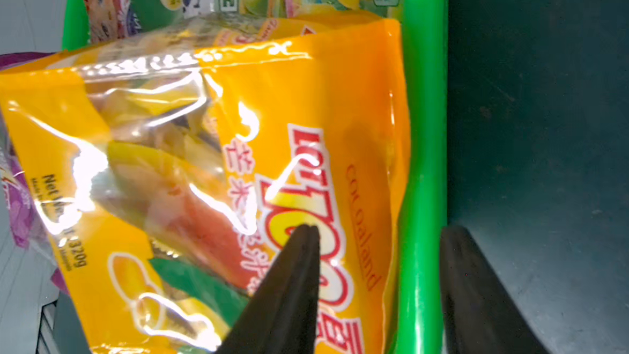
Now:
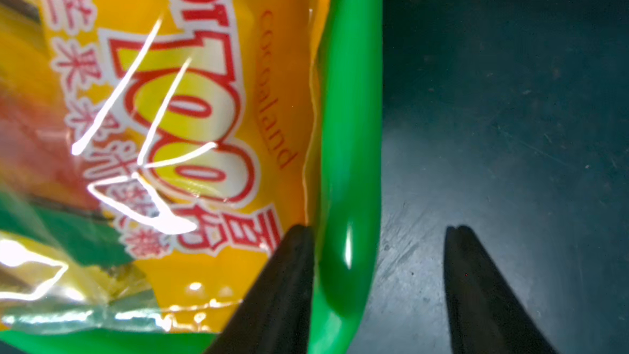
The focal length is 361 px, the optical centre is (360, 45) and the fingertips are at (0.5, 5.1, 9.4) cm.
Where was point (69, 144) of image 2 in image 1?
[233, 244]
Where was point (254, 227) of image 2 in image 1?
[343, 331]
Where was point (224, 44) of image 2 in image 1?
[325, 197]
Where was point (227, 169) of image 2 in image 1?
[329, 278]
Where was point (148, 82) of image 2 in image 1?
[278, 214]
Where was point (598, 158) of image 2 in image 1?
out of view
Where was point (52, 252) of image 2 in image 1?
[207, 310]
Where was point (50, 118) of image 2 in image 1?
[223, 225]
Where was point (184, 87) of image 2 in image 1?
[300, 220]
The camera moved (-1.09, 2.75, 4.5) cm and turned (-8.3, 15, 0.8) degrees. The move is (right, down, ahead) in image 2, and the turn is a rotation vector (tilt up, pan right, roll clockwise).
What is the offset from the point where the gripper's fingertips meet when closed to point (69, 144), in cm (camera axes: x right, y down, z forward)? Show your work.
Match in image 1: (233, 244)
Lens distortion: small
Corrected for the turn = (233, 244) rotated by (8.3, -15, -0.8) degrees = (130, 204)
Shift in x = 130 - 69 = 61 px
Pixels from centre = 130 - 360 = -230 px
Depth = (focal length · move right - pixels from centre · move ahead) / shift = (361 · (-1.09) - (-230) · 4.5) / 61 = (-393.49 - (-1035)) / 61 = 641.51 / 61 = 10.5 cm
Right of the camera ≈ -8.5 cm
Down from the camera ≈ 2.7 cm
Offset = (right, down, depth) - fingertips = (-8.5, 2.7, 10.5) - (0.5, 5.1, 9.4) = (-9.0, -2.4, 1.1) cm
Between the fingers? no
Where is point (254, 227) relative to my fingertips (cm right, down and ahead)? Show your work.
Match in image 1: (343, 331)
Lens distortion: small, but non-square pixels can throw off triangulation
Depth by eye ≈ 10.5 cm
Right of the camera ≈ -3.1 cm
Down from the camera ≈ 5.0 cm
Offset = (right, down, depth) - fingertips = (-3.1, 5.0, 10.5) - (0.5, 5.1, 9.4) = (-3.6, -0.1, 1.1) cm
Between the fingers? maybe
